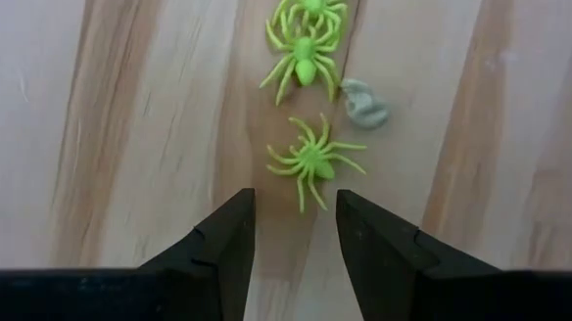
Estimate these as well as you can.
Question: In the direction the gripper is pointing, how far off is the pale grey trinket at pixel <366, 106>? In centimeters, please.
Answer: 1.3 cm

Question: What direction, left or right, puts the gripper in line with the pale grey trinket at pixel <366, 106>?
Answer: right

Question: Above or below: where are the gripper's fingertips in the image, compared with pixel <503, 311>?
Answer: above

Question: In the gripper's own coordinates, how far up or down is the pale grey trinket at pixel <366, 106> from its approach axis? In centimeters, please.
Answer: 3.1 cm up

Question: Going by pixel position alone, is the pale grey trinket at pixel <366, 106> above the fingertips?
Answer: yes

